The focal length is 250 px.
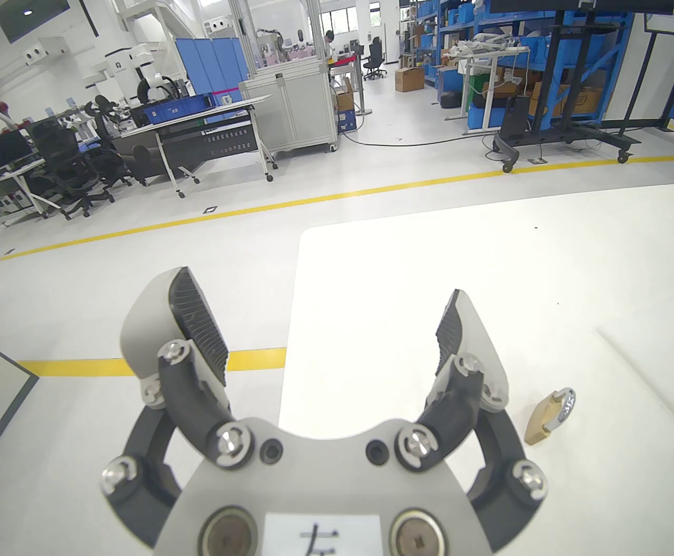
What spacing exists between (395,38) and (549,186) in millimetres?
6370

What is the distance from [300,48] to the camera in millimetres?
2594

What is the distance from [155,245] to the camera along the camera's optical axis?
2.11m

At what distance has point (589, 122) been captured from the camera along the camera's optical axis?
207.8 centimetres

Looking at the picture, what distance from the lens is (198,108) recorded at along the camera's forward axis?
2.23 metres

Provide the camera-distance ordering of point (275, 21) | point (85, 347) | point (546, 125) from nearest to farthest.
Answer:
point (85, 347) < point (546, 125) < point (275, 21)

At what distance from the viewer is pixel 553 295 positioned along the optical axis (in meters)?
0.32

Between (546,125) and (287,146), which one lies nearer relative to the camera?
(546,125)

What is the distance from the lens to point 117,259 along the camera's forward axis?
2054 millimetres

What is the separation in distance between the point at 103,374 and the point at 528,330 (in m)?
1.75

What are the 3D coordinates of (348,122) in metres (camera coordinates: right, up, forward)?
(0.289, 2.099, 3.354)

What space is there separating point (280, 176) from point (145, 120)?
62.88 inches

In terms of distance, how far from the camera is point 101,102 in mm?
2749

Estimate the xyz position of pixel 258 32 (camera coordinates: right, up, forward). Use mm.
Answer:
(-701, 2498, 2413)

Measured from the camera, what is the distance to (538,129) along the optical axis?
2021 millimetres

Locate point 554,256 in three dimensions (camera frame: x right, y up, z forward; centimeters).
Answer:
(33.9, 3.2, 36.0)

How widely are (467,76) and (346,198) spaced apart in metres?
2.36

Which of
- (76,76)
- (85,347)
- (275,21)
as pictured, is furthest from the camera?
(76,76)

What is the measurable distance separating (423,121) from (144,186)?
3.80 meters

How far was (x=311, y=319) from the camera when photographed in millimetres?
359

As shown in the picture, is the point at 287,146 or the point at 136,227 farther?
the point at 287,146

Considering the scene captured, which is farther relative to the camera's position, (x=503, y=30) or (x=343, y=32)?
(x=343, y=32)

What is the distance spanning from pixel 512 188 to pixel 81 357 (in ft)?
9.91
